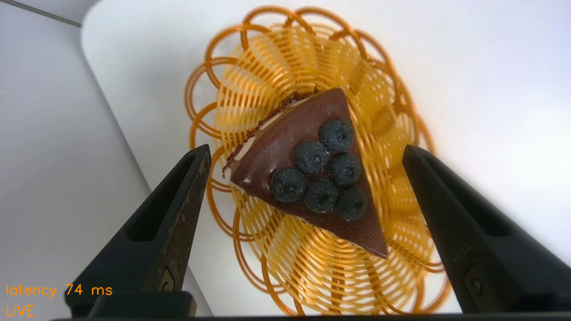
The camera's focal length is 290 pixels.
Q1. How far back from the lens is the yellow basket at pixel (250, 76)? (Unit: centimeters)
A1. 17.8 centimetres

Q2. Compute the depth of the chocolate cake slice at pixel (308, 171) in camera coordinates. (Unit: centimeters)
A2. 13.4 centimetres

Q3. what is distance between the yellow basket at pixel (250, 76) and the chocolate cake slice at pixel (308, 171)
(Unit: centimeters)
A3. 7.9 centimetres

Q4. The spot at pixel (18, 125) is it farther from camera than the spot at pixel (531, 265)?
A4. yes

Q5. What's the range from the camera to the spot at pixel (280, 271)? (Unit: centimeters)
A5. 17.3 centimetres

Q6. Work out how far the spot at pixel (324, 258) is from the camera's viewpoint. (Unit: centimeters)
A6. 17.7 centimetres

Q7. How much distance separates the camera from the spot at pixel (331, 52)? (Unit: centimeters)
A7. 16.5 centimetres

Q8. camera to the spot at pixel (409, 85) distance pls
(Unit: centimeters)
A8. 18.2 centimetres

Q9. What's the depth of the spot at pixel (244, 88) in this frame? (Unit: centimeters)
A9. 17.9 centimetres

